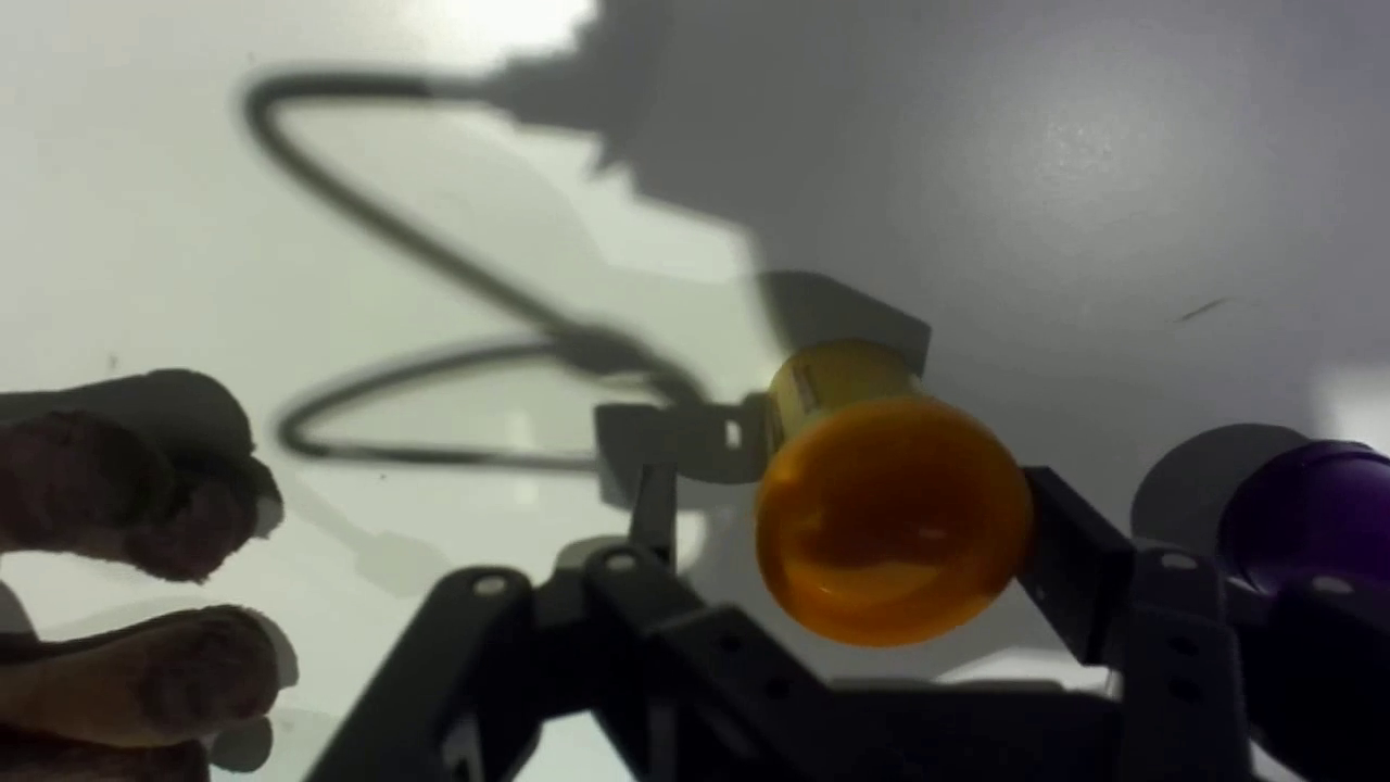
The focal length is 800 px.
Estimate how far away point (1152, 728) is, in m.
0.079
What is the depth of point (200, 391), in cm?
19.2
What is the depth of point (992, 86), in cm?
16.3
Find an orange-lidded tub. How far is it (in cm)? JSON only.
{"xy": [893, 521], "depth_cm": 14.7}
